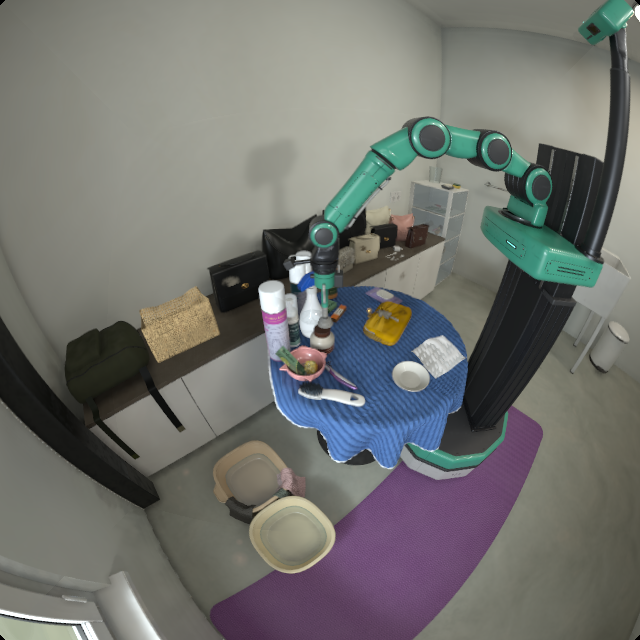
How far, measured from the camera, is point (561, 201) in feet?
1.522

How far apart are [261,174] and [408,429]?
1.233m

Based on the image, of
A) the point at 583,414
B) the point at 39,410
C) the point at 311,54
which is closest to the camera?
the point at 39,410

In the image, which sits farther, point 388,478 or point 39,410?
point 388,478

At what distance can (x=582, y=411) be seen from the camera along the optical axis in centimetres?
112.9

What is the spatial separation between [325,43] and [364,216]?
109.7 centimetres

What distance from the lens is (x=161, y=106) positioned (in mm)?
692

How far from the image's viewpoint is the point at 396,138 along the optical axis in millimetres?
442

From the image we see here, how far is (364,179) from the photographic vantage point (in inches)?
19.71

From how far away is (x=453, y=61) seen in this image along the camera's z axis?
1.381 meters

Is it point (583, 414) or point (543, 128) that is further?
point (543, 128)

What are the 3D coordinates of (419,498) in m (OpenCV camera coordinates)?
(0.433, 0.777, 0.945)

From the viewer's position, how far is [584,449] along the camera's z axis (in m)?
0.927

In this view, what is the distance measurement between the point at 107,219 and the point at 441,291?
2.415 metres

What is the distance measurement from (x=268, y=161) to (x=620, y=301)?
279.0cm

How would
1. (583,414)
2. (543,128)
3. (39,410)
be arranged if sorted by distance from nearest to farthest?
(39,410), (583,414), (543,128)

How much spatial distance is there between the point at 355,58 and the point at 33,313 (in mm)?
2111

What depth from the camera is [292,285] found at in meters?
0.847

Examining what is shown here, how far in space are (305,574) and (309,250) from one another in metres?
1.518

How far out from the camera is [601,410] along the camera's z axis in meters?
1.088

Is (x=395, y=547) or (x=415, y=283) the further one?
(x=415, y=283)

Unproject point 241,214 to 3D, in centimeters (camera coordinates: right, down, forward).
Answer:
(-38.1, -51.1, 120.7)

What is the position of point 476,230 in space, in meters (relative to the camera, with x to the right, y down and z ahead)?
(1.459, -0.834, 2.138)
